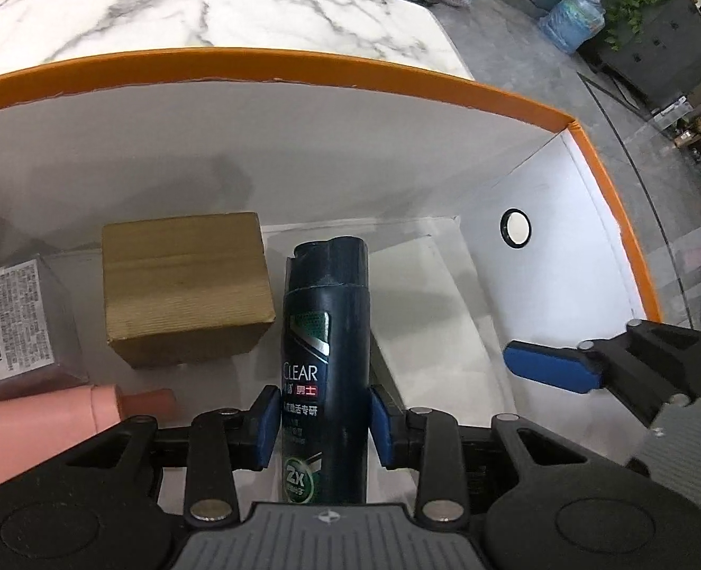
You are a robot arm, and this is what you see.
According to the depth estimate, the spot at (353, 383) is 14 cm from the camera.
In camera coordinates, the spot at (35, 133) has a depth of 8 cm.
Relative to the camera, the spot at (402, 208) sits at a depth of 24 cm.
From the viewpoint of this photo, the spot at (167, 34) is 24 cm away.
